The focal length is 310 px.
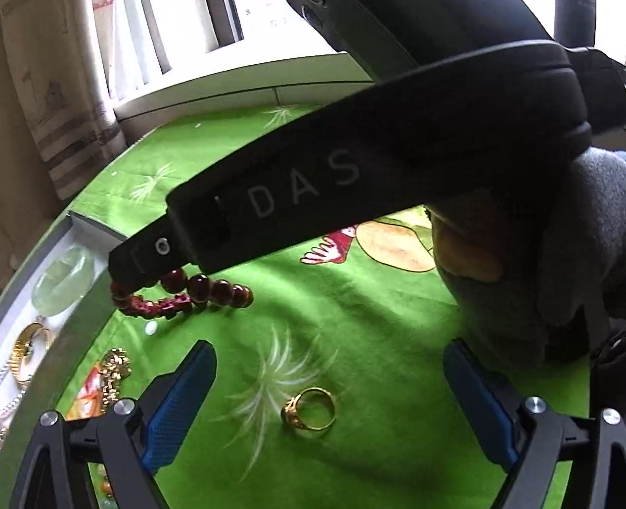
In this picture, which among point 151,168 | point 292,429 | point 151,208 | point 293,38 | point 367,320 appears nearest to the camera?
point 292,429

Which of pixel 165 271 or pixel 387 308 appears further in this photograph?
pixel 387 308

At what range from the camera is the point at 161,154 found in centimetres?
36.1

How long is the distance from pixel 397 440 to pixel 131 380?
15.2 cm

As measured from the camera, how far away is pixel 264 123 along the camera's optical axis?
13.53 inches

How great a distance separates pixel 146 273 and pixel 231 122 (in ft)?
1.124

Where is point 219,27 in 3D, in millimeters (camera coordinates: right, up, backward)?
(-282, 660, -677)

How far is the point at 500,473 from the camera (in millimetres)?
85

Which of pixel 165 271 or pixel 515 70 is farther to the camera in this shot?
pixel 165 271

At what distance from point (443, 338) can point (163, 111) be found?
569 mm

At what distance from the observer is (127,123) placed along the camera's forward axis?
0.525m

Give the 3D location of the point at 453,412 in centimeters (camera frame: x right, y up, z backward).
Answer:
(6.1, -6.9, -11.1)

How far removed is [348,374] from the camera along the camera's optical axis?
134 millimetres

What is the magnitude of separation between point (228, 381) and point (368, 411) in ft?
0.232

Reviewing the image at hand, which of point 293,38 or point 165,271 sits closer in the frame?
point 165,271

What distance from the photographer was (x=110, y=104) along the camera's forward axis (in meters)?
0.458

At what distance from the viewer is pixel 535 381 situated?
107 mm

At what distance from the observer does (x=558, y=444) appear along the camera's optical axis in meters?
0.045

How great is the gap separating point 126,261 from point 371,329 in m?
0.114

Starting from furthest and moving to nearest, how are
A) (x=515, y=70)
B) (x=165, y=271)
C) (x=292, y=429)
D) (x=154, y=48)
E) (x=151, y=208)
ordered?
1. (x=154, y=48)
2. (x=151, y=208)
3. (x=292, y=429)
4. (x=165, y=271)
5. (x=515, y=70)

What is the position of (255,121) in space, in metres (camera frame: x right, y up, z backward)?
(-0.073, 0.166, -0.353)

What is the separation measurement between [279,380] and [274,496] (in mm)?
57

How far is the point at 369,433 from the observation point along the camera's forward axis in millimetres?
113
